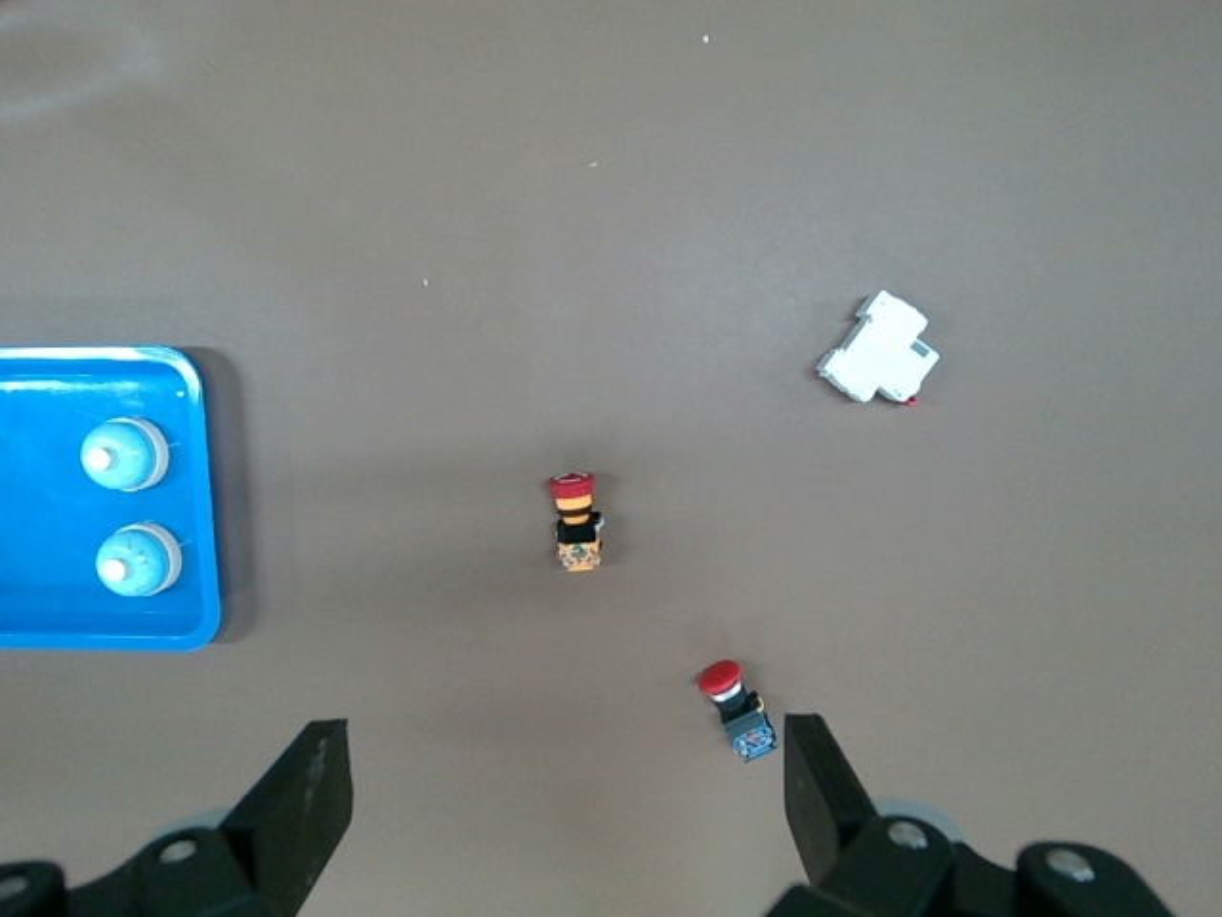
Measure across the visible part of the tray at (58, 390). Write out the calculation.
Real span ≈ 26.5 cm
Opposite edges: (110, 346), (110, 648)
Span in pixels = 648 − 346 = 302 px
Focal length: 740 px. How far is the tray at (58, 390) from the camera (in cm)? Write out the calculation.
Depth = focal length × real span / span in pixels = 740 × 26.5 / 302 = 64.9 cm
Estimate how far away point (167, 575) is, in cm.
64.4
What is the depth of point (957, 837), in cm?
64.6
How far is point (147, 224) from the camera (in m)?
0.621
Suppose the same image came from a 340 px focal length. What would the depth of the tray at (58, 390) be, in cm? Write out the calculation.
Depth = focal length × real span / span in pixels = 340 × 26.5 / 302 = 29.8 cm
